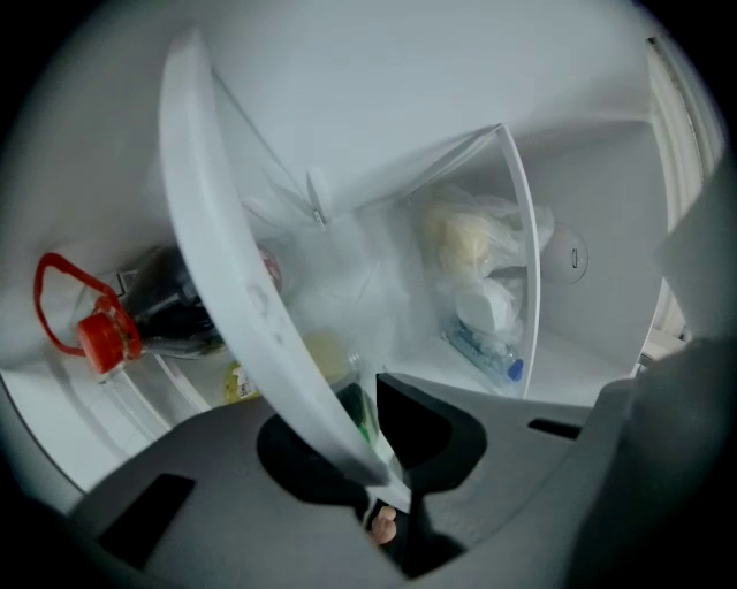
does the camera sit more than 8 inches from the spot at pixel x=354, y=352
yes
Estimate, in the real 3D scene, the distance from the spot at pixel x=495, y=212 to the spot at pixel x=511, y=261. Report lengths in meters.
~0.093 meters
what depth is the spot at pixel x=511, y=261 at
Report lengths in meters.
~0.261 meters
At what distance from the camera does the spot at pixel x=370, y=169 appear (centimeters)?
~18.1 centimeters
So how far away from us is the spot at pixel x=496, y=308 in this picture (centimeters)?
~23.8 centimeters
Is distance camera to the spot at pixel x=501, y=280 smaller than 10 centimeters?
no
